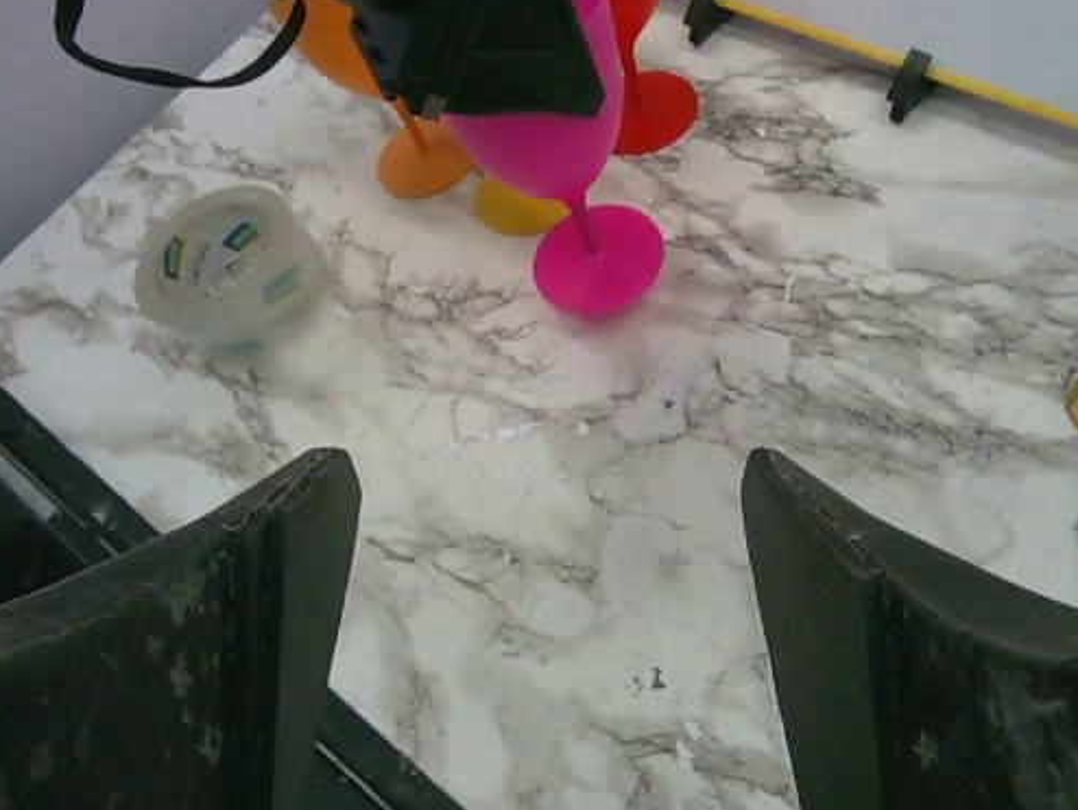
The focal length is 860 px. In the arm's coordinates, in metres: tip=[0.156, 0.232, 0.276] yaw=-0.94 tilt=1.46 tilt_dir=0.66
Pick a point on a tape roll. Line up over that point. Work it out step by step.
Tape roll: pixel (254, 289)
Going straight down, the gripper lands at: (725, 743)
Gap right in the image: about -0.248 m
Gap up in the image: about 0.253 m
Image right, in the arm's axes = (cos(yaw), sin(yaw)) = (cos(-0.94), sin(-0.94)) = (0.590, -0.808)
Image up, in the arm's axes = (-sin(yaw), cos(yaw)) = (0.808, 0.590)
Move = gap right * image right + gap up * image up = -0.248 * (0.590, -0.808) + 0.253 * (0.808, 0.590) = (0.058, 0.350) m
Goal = tip + move = (0.156, 0.232) + (0.058, 0.350) = (0.214, 0.582) m
Distance to move = sqrt(0.058^2 + 0.350^2) = 0.355 m
Already lined up (within 0.02 m)? 0.355 >= 0.02, so no
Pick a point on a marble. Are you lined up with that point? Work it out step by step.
Marble: pixel (884, 300)
Going straight down, the gripper lands at: (725, 743)
Gap right in the image: about 0.105 m
Gap up in the image: about 0.211 m
Image right, in the arm's axes = (cos(yaw), sin(yaw)) = (cos(-0.94), sin(-0.94)) = (0.590, -0.808)
Image up, in the arm's axes = (-sin(yaw), cos(yaw)) = (0.808, 0.590)
Move = gap right * image right + gap up * image up = 0.105 * (0.590, -0.808) + 0.211 * (0.808, 0.590) = (0.232, 0.040) m
Goal = tip + move = (0.156, 0.232) + (0.232, 0.040) = (0.388, 0.272) m
Distance to move = sqrt(0.232^2 + 0.040^2) = 0.235 m
Lined up (within 0.02 m)? 0.235 >= 0.02, so no
